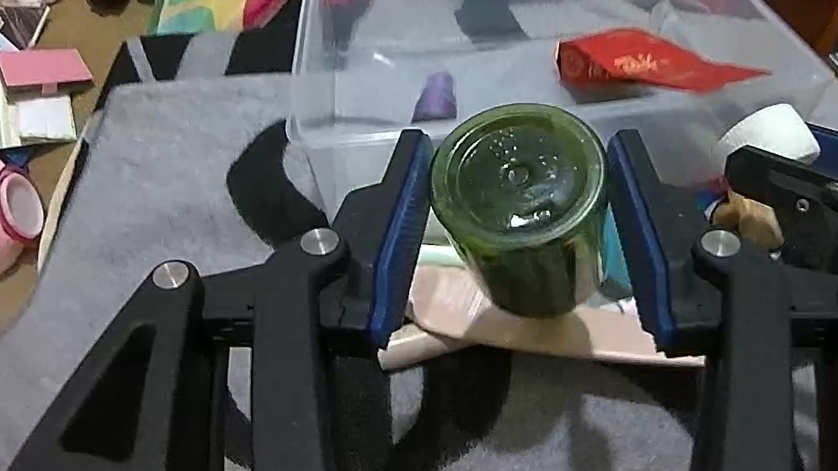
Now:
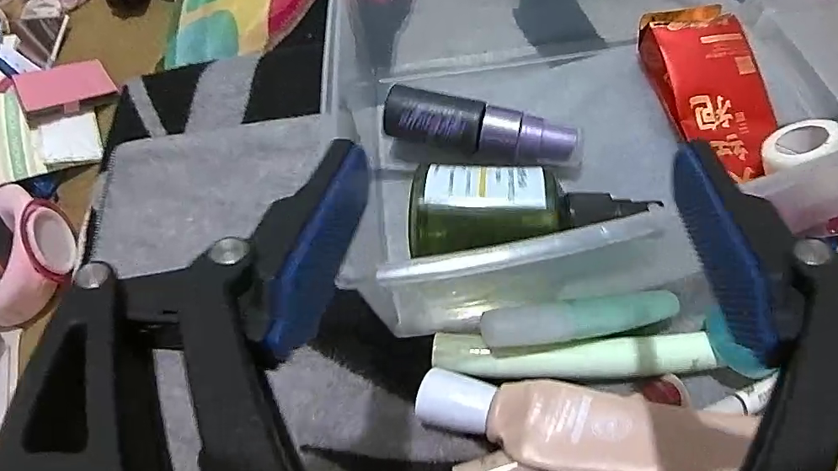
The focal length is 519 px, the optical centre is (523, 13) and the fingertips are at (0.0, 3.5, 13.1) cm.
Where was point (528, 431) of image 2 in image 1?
[434, 304]
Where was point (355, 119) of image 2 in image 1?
[317, 78]
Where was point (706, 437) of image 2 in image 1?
[586, 323]
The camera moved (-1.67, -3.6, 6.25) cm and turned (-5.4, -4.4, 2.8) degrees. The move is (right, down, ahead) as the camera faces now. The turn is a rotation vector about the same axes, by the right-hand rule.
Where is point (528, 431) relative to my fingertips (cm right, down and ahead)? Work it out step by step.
Match in image 1: (434, 304)
Lens distortion: too large to triangulate
Depth by eye ≈ 12.3 cm
Right of the camera ≈ 0.2 cm
Down from the camera ≈ 13.1 cm
Offset = (right, down, depth) - fingertips = (0.2, 13.1, 12.3) - (0.0, 3.5, 13.1) = (0.2, 9.6, -0.8) cm
Between the fingers? no
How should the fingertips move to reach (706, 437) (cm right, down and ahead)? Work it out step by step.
Match in image 1: (586, 323)
Lens distortion: too large to triangulate
Depth by eye ≈ 11.4 cm
Right of the camera ≈ 5.7 cm
Down from the camera ≈ 13.3 cm
Offset = (right, down, depth) - fingertips = (5.7, 13.3, 11.4) - (0.0, 3.5, 13.1) = (5.7, 9.8, -1.7) cm
Between the fingers? no
